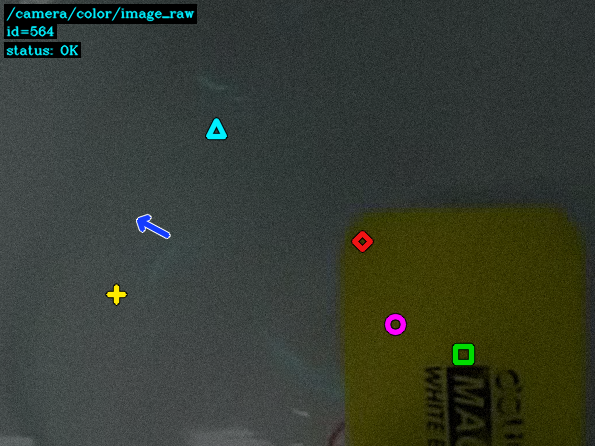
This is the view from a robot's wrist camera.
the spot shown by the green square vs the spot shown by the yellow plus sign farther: the spot shown by the yellow plus sign
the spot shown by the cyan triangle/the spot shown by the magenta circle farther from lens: the spot shown by the cyan triangle
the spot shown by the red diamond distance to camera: 3.7 inches
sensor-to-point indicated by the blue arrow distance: 6.0 inches
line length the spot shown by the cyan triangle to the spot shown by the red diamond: 3.0 inches
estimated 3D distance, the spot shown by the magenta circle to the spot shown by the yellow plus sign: 3.9 inches
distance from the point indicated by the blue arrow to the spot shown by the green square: 4.4 inches
